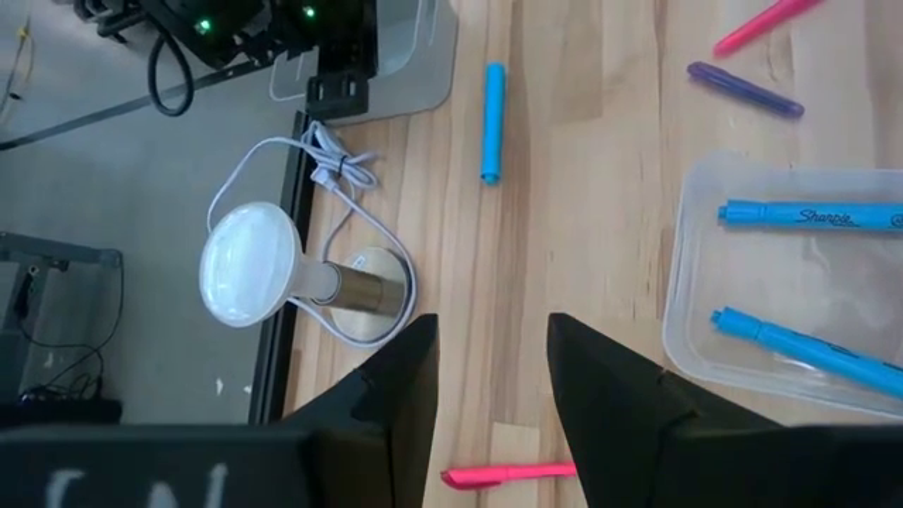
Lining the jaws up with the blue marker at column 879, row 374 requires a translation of 0.24 m to the right and 0.10 m down.
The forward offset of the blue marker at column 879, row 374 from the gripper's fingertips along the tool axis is 0.13 m.
